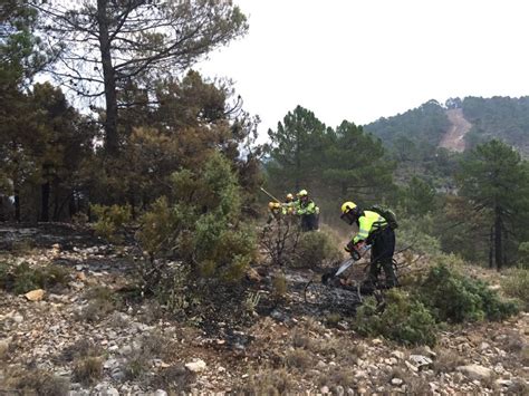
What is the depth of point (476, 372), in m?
4.617
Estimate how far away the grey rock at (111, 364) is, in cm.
411.7
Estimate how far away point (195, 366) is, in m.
4.223
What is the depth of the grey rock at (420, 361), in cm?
475.8
